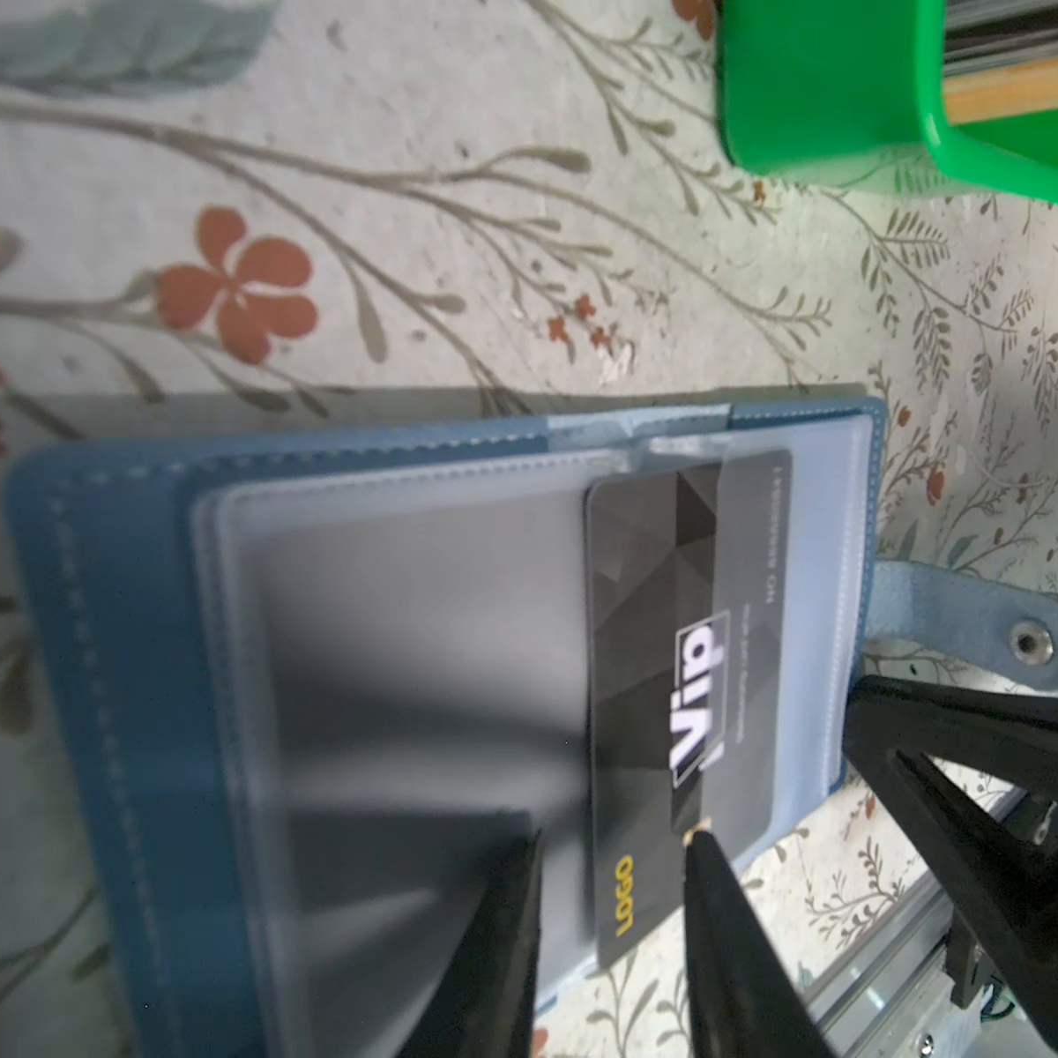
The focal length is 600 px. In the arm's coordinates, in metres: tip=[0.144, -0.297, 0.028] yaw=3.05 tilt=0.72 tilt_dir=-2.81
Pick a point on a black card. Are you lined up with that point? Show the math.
Black card: at (681, 531)
Where the gripper would land if lowered straight down: (574, 846)
Offset right in the image: about 0.022 m
Offset up in the image: about 0.048 m
Image right, in the arm's axes = (cos(yaw), sin(yaw)) = (cos(3.05), sin(3.05)) = (-0.996, 0.091)
Image up, in the arm's axes = (-sin(yaw), cos(yaw)) = (-0.091, -0.996)
Move = offset right * image right + offset up * image up = 0.022 * (-0.996, 0.091) + 0.048 * (-0.091, -0.996) = (-0.026, -0.046) m
Target = tip + move = (0.144, -0.297) + (-0.026, -0.046) = (0.118, -0.343) m
Length of the move = sqrt((-0.026)^2 + (-0.046)^2) = 0.053 m
Lined up (within 0.02 m)? 0.053 >= 0.02, so no
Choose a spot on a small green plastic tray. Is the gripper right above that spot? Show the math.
Small green plastic tray: at (829, 68)
Where the gripper would land if lowered straight down: (574, 846)
Offset right in the image: about 0.033 m
Offset up in the image: about 0.112 m
Image right, in the arm's axes = (cos(yaw), sin(yaw)) = (cos(3.05), sin(3.05)) = (-0.996, 0.091)
Image up, in the arm's axes = (-sin(yaw), cos(yaw)) = (-0.091, -0.996)
Move = offset right * image right + offset up * image up = 0.033 * (-0.996, 0.091) + 0.112 * (-0.091, -0.996) = (-0.043, -0.109) m
Target = tip + move = (0.144, -0.297) + (-0.043, -0.109) = (0.101, -0.406) m
Length of the move = sqrt((-0.043)^2 + (-0.109)^2) = 0.117 m
Lined up (within 0.02 m)? 0.117 >= 0.02, so no
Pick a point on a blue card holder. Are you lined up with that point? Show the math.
Blue card holder: at (106, 504)
Where the gripper would land if lowered straight down: (574, 846)
Offset right in the image: about -0.053 m
Offset up in the image: about 0.058 m
Image right, in the arm's axes = (cos(yaw), sin(yaw)) = (cos(3.05), sin(3.05)) = (-0.996, 0.091)
Image up, in the arm's axes = (-sin(yaw), cos(yaw)) = (-0.091, -0.996)
Move = offset right * image right + offset up * image up = -0.053 * (-0.996, 0.091) + 0.058 * (-0.091, -0.996) = (0.048, -0.063) m
Target = tip + move = (0.144, -0.297) + (0.048, -0.063) = (0.192, -0.360) m
Length of the move = sqrt(0.048^2 + (-0.063)^2) = 0.079 m
Lined up (within 0.02 m)? 0.079 >= 0.02, so no
